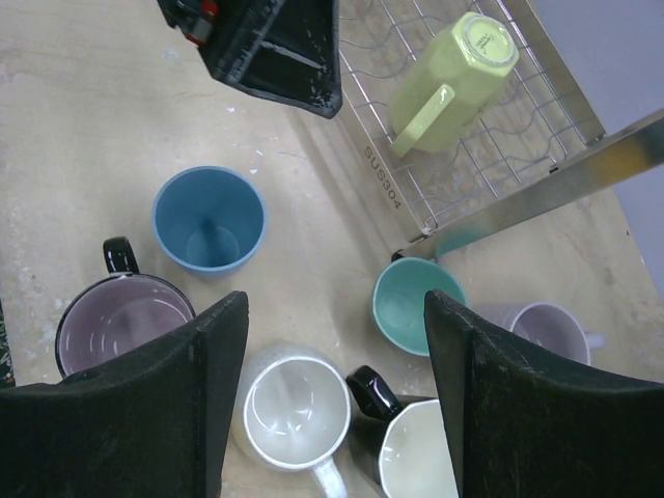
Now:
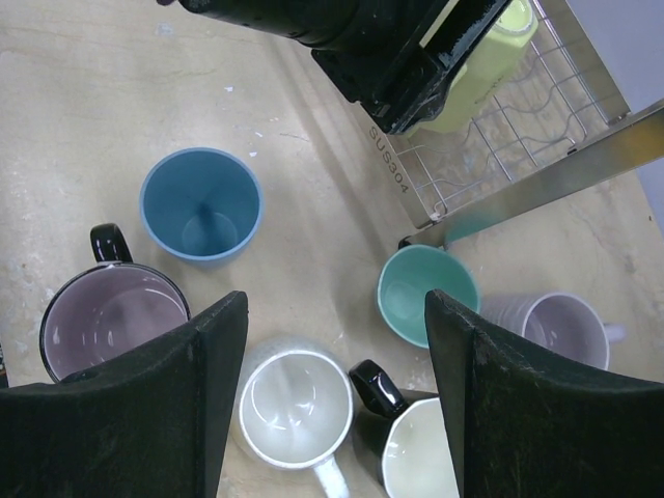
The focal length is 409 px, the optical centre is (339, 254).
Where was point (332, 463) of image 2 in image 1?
[331, 464]
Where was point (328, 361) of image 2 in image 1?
[327, 366]
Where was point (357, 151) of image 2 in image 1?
[352, 169]
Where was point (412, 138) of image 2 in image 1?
[404, 157]
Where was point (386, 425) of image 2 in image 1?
[382, 428]
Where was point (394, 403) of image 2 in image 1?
[390, 406]
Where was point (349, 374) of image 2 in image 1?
[346, 379]
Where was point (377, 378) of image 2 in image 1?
[373, 382]
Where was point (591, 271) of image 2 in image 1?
[574, 282]
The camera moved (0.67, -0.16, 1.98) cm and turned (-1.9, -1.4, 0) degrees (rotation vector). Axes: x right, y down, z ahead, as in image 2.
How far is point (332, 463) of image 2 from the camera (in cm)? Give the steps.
In image 1: (331, 464)
Lens distortion: small
With the camera's turn undone = (331, 464) rotated by (1.9, 1.4, 0) degrees = (341, 447)
Shift in y = 447 − 463 = -16 px
Pixels from centre = 447 − 254 = 193 px
Depth = (focal length × move down − pixels from centre × move ahead) ÷ shift = (409 × (-0.16) − 193 × 1.98) ÷ (-16) = (-65.44 − 382.14) ÷ (-16) = -447.58 ÷ (-16) = 28.0 cm
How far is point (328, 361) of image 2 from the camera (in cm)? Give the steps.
In image 1: (327, 366)
Lens distortion: small
With the camera's turn undone = (327, 366) rotated by (1.9, 1.4, 0) degrees = (337, 352)
Shift in x = 337 − 328 = 9 px, too small to triangulate
Estimated depth ≈ 28.8 cm
